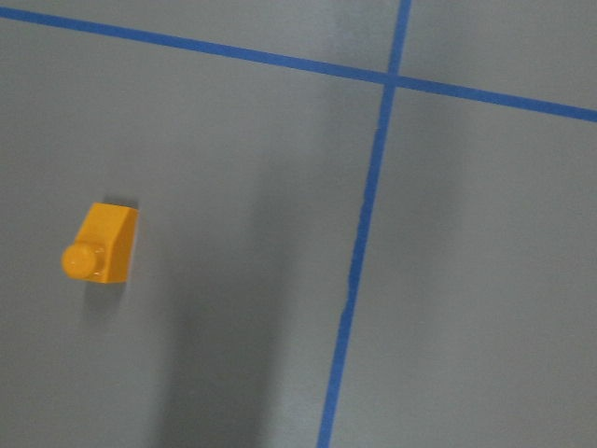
[INFO] the orange block est. width: 4.5 centimetres
[INFO] the orange block overall length: 6.6 centimetres
